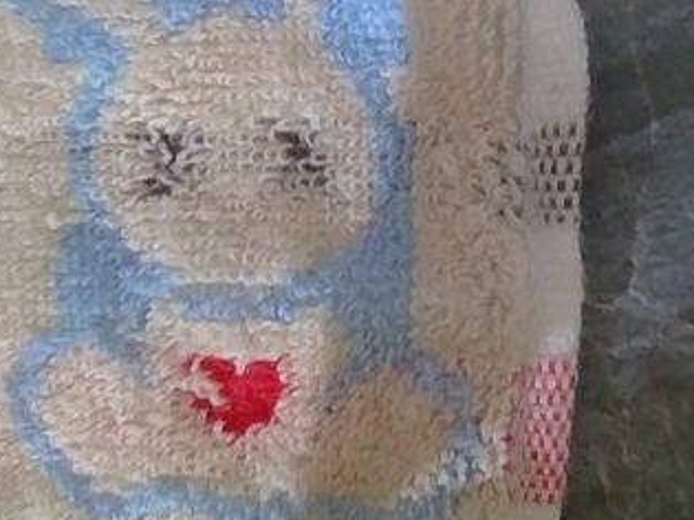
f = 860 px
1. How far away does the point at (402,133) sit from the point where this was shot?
The camera is 0.085 meters from the point at (402,133).
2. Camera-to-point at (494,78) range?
0.082 meters from the camera.
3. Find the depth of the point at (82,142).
Close to 0.095 meters.
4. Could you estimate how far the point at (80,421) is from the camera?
About 0.100 meters from the camera.
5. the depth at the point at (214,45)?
That's 0.089 meters.
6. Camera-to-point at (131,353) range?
Looks like 0.097 meters.
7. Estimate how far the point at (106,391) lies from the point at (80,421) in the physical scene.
Estimated: 0.005 meters.
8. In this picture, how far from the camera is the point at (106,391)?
About 0.098 meters.
